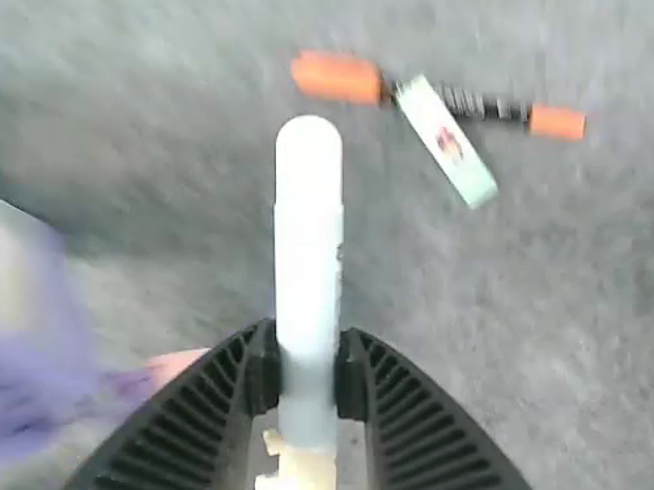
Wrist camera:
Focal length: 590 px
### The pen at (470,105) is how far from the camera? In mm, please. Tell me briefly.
About 295mm.

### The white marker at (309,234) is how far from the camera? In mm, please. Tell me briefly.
About 119mm.

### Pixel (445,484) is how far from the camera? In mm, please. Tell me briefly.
About 89mm.

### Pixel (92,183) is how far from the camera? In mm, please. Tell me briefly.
About 310mm.

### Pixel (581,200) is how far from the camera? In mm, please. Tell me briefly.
About 287mm.

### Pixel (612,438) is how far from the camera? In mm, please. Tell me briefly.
About 285mm.

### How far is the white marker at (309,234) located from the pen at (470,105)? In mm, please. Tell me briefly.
~203mm

